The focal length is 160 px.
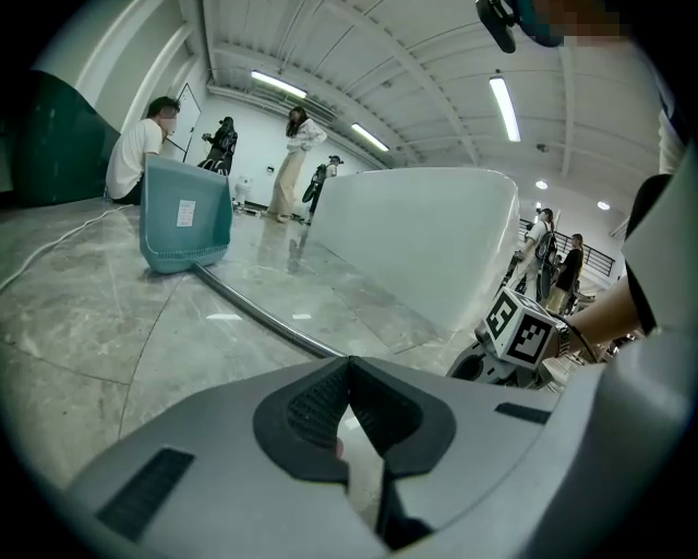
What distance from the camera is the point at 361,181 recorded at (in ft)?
3.173

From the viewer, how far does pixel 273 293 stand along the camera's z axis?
1.252 ft

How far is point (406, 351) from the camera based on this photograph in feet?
1.132

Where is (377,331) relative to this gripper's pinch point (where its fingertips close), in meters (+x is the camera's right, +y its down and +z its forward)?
(0.067, 0.076, 0.277)

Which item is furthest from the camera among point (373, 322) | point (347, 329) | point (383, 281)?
point (383, 281)

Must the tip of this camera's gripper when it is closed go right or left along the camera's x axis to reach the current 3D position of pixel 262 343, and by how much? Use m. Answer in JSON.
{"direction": "left", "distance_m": 0.140}

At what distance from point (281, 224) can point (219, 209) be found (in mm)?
1490

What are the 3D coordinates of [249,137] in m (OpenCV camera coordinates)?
(-2.419, -3.504, 3.005)

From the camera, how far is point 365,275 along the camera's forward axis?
33.68 inches

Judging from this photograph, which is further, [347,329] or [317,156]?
[317,156]

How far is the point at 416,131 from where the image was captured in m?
2.954

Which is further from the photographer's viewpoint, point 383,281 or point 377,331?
point 383,281

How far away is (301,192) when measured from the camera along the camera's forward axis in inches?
170.65

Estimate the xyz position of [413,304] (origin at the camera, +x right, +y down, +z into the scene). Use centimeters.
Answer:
(26.6, 10.3, 62.7)

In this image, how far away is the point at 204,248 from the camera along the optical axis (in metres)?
0.387

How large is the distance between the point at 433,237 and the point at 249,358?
2.173 ft

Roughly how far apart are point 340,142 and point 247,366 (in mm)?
5441

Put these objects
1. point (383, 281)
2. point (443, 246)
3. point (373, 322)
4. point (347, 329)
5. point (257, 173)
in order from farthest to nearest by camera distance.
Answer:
point (257, 173) > point (383, 281) > point (443, 246) > point (373, 322) > point (347, 329)

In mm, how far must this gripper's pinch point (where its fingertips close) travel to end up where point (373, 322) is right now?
325

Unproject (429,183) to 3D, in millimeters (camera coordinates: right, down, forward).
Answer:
(343, -394, 596)

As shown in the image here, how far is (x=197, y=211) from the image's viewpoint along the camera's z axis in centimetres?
32.8

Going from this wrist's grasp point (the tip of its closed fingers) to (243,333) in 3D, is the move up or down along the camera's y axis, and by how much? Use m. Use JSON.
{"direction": "down", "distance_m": 0.035}

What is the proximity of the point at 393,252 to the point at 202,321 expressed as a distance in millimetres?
710

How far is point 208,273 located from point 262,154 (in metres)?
4.778

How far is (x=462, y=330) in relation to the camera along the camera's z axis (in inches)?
22.79

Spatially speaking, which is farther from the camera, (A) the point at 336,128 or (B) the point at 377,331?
(A) the point at 336,128

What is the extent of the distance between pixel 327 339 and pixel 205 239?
437 mm
